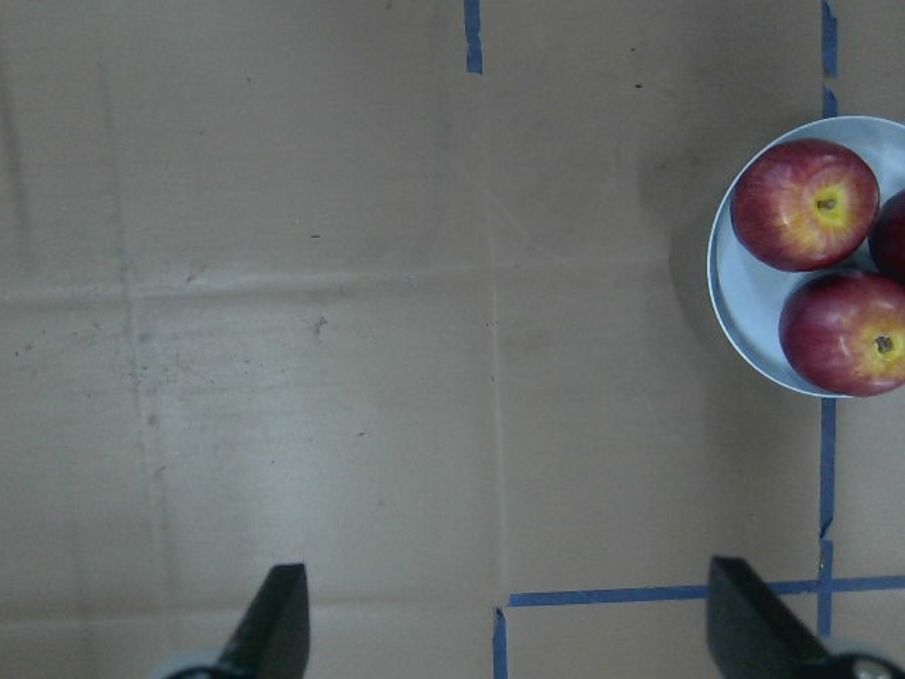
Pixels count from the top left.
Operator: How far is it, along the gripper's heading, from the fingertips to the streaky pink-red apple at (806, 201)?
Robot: Approximately 8.9 in
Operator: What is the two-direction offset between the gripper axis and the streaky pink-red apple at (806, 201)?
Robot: 7.3 in right; 4.5 in up
